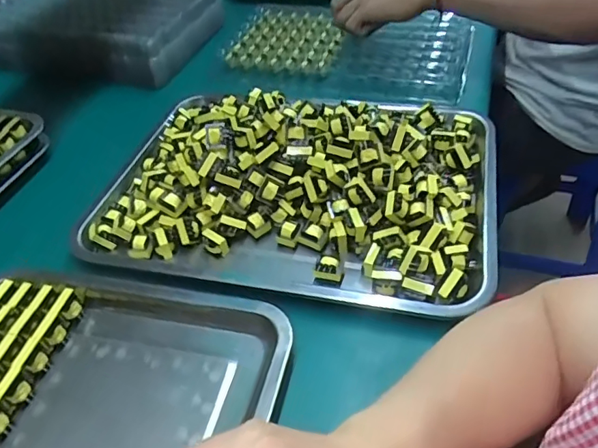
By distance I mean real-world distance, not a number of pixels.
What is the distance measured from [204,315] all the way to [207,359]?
0.122 feet

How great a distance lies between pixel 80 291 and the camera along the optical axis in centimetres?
44.7

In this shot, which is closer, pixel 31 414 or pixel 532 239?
pixel 31 414

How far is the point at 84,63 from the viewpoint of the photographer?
2.424ft

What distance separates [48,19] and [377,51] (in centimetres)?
48.8

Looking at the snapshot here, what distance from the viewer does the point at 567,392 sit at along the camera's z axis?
1.022 ft

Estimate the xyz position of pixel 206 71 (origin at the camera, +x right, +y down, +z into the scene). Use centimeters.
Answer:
(-13.1, -21.7, 72.0)

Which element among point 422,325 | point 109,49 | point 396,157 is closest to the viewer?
point 422,325

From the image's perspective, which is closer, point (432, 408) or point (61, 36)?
point (432, 408)

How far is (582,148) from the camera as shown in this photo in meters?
0.984

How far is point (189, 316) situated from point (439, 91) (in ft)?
1.385

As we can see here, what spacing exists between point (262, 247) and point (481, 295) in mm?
204

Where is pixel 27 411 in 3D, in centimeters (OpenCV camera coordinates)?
(-20.6, 14.3, 39.7)

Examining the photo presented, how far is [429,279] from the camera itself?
1.344 feet

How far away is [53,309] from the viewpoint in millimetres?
428

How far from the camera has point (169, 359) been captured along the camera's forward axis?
406mm

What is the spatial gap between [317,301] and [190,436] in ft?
0.441

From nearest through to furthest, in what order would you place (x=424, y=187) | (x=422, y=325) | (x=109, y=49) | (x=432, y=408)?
(x=432, y=408) < (x=422, y=325) < (x=424, y=187) < (x=109, y=49)

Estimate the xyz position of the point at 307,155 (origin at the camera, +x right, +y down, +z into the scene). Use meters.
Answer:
(0.008, -0.066, 0.489)

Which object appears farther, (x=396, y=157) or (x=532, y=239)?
(x=532, y=239)

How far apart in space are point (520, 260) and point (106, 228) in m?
0.996

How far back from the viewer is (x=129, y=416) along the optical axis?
1.241 ft

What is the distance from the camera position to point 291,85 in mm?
700
